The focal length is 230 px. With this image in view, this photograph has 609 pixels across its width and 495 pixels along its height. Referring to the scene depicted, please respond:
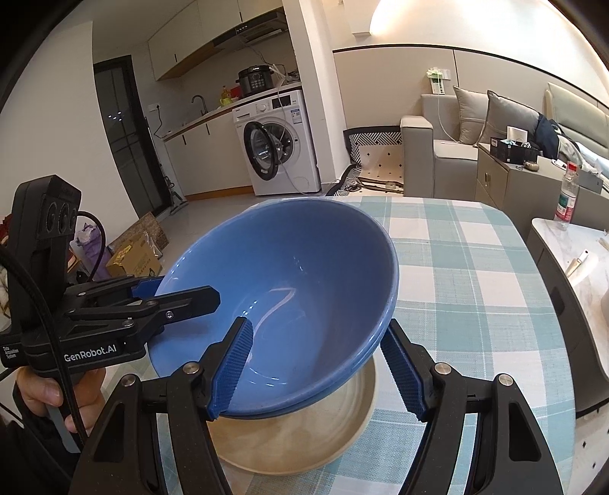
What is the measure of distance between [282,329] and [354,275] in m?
0.069

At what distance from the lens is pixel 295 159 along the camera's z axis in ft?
5.129

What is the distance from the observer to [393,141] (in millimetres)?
1690

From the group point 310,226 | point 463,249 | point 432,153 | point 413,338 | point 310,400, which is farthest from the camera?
point 432,153

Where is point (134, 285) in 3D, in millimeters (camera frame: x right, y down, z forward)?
(-141, 19, 139)

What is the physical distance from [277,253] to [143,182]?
2.503 meters

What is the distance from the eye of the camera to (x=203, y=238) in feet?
0.570

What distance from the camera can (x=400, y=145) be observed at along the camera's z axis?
66.32 inches

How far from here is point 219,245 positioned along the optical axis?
180mm

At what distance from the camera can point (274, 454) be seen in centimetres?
14.6

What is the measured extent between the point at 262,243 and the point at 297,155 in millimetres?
1545

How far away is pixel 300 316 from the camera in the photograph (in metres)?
0.172

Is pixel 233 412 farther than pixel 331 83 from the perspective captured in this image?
No

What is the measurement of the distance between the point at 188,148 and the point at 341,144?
1.503 metres

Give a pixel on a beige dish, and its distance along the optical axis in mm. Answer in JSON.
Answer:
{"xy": [305, 438], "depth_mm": 155}

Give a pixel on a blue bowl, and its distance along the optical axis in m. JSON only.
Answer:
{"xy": [305, 267], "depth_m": 0.181}

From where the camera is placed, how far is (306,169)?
5.226ft

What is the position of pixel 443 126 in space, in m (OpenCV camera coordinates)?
(0.960, -1.022, 1.342)

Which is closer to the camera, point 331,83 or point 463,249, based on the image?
point 463,249
